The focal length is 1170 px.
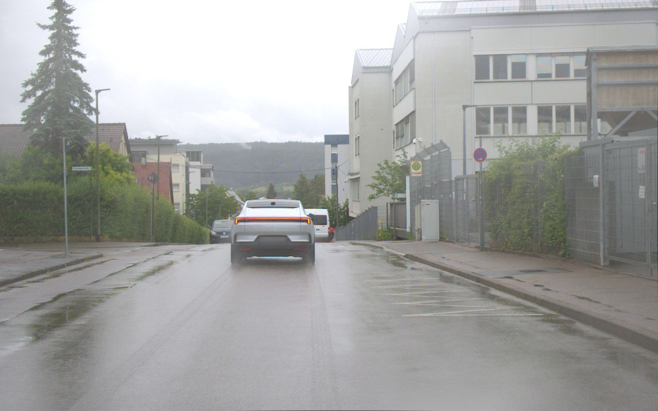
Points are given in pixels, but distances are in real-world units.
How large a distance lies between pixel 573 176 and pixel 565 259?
1.84 metres

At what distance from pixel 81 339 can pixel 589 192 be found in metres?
13.1

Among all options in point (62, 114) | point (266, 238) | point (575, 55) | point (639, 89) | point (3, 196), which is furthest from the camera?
point (575, 55)

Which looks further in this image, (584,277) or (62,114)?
(62,114)

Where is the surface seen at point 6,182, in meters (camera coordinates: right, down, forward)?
(-12.50, -0.72, 45.80)

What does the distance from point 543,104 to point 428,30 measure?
331 inches

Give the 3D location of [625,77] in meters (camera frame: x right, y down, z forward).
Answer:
(7.37, -3.04, 28.94)

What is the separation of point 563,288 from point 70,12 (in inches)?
1451

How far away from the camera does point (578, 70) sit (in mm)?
76916

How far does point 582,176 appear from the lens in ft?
76.8

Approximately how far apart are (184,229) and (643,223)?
62.2 meters

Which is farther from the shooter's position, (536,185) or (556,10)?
(556,10)

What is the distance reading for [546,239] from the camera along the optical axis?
86.8 ft

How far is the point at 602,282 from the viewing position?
759 inches

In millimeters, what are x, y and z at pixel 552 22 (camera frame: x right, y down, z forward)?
(13804, -10882, 71722)

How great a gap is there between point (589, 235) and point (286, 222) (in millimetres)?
6898

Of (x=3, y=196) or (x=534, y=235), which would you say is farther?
(x=3, y=196)

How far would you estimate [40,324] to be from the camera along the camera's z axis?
576 inches

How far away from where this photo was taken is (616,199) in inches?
830

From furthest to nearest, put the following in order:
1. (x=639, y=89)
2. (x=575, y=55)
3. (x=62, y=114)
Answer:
(x=575, y=55) > (x=62, y=114) > (x=639, y=89)

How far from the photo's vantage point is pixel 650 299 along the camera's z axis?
16.0 meters

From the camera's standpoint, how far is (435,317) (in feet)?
47.9

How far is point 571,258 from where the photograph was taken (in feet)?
79.4
